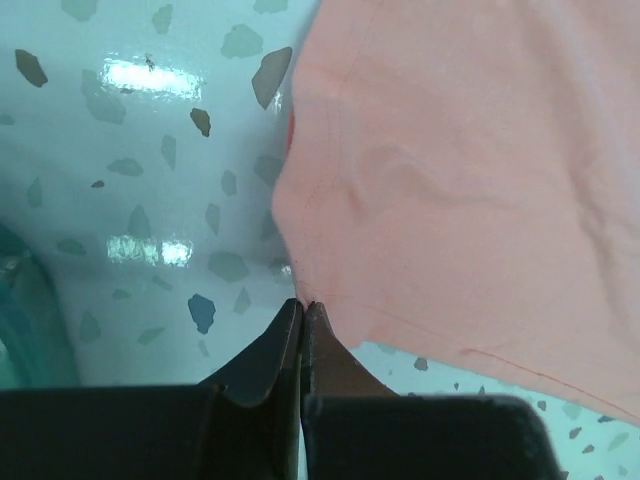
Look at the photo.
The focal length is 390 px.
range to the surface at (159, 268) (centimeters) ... 18.3
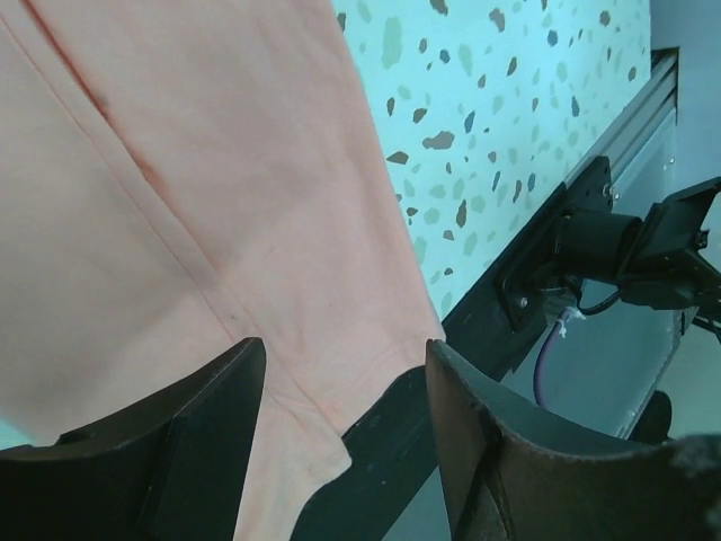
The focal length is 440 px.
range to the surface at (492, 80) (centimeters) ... 31.5
